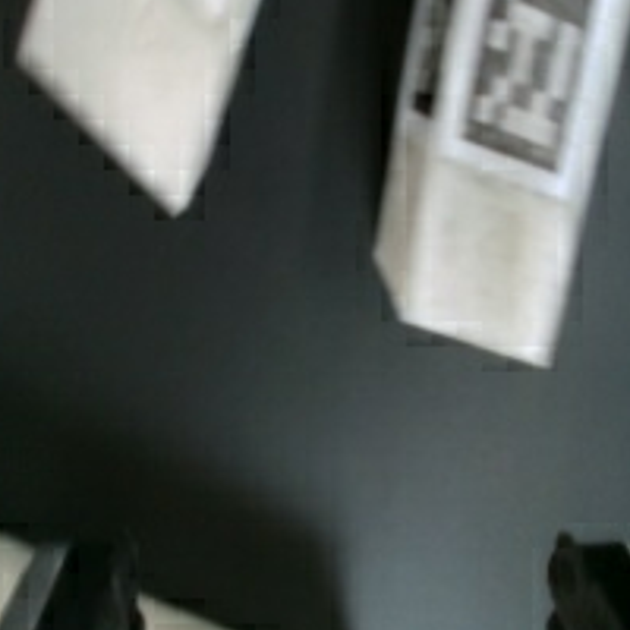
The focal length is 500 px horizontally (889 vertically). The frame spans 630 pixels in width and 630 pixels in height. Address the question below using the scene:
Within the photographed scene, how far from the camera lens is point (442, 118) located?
3.60 inches

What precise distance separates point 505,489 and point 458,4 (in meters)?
0.08

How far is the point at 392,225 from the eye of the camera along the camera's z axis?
11.3 centimetres

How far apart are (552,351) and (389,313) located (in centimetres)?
4.5

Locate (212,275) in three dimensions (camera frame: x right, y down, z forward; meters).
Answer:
(-0.025, -0.006, 0.123)

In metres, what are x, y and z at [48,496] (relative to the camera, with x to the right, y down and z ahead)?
(-0.069, 0.027, 0.130)

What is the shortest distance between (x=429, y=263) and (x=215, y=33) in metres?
0.05

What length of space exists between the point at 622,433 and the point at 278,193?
0.337 ft

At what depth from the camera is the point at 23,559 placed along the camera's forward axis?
5.09 inches

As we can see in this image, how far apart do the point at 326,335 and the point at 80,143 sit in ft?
0.21

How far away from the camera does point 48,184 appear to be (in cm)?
11.7

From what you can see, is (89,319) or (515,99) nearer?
(515,99)

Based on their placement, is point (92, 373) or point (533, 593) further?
point (533, 593)

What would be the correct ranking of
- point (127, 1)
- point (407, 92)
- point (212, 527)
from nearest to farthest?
point (127, 1) < point (407, 92) < point (212, 527)

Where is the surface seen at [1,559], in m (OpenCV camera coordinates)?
(-0.080, 0.035, 0.126)

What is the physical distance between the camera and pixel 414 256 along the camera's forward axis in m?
0.10

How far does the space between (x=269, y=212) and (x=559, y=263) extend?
0.06 meters

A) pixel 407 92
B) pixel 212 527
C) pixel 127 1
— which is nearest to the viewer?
pixel 127 1

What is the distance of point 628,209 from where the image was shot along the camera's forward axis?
12.9cm

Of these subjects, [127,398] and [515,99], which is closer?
[515,99]

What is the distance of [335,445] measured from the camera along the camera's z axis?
133 mm

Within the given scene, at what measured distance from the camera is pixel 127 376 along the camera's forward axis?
4.96 inches

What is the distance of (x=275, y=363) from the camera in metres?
0.13
